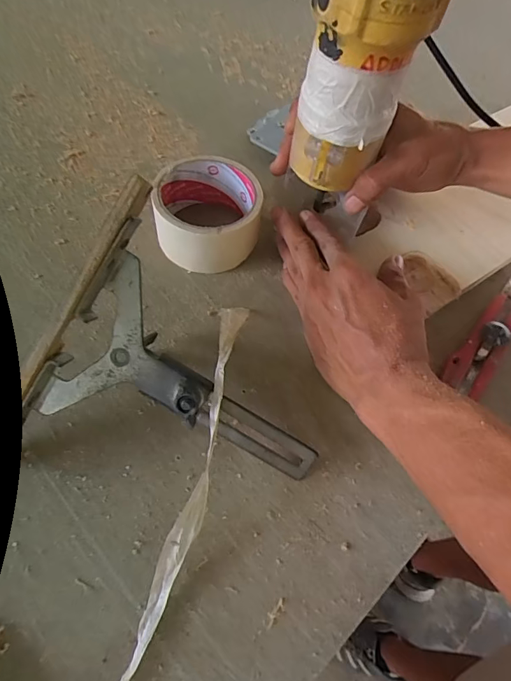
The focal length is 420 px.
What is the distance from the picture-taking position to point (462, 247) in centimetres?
38.3

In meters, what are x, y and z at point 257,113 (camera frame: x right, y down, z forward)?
(0.003, -0.255, 0.474)

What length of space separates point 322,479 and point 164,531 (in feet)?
0.36

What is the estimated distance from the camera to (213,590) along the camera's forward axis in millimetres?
254

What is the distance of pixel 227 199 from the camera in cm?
39.7

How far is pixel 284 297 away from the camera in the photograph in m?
0.36

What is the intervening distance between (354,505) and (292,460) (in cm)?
5.1

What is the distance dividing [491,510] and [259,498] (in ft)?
0.48

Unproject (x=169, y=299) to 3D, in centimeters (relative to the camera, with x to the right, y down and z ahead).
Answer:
(-7.1, -3.4, 35.1)

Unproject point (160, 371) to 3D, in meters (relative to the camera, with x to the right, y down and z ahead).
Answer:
(-0.061, 0.020, 0.268)

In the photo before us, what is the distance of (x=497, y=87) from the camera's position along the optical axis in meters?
1.74

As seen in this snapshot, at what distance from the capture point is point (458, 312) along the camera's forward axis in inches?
14.60

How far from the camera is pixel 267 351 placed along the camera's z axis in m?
0.34

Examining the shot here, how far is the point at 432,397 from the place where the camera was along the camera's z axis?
23.7 cm

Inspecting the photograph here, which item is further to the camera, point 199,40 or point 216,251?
point 199,40

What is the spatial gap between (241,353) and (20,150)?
0.999ft

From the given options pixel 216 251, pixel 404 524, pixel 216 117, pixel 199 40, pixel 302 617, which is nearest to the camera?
pixel 302 617

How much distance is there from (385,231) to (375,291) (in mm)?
120

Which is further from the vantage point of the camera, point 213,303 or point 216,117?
point 216,117

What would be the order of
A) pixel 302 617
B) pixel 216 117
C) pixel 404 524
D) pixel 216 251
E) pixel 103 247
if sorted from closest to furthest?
pixel 103 247, pixel 302 617, pixel 404 524, pixel 216 251, pixel 216 117

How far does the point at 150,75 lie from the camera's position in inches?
19.11

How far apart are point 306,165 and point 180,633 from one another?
32.9cm

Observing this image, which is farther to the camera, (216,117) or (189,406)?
(216,117)
